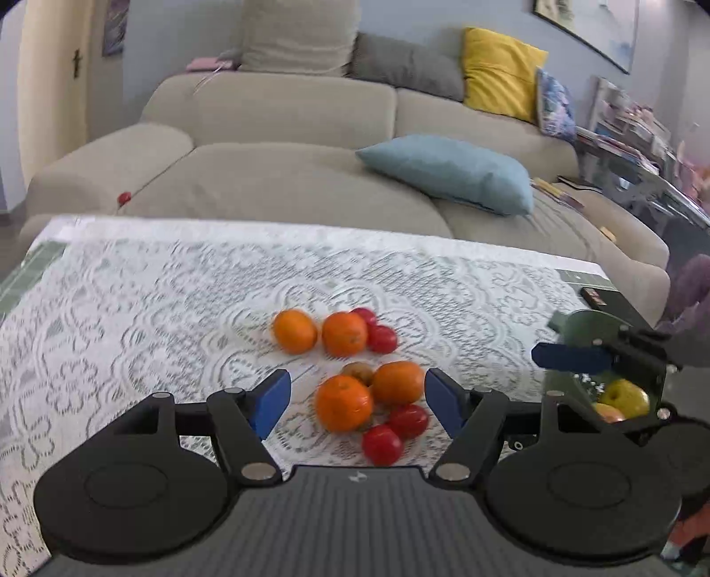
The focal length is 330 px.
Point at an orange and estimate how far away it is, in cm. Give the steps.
Pixel: (344, 401)
Edges: (316, 414), (369, 392)
Apparent span = sqrt((369 - 316)^2 + (414 - 392)^2) = 57 px
Physical span: about 4.4 cm
Distance = focal length * physical span / apparent span = 330 * 4.4 / 57 = 25.5 cm
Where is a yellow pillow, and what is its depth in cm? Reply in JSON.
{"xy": [499, 65], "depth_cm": 106.7}
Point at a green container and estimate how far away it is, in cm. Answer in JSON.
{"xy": [585, 325], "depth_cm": 31.4}
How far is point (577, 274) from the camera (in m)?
0.590
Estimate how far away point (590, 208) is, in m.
1.043
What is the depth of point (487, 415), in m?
0.083
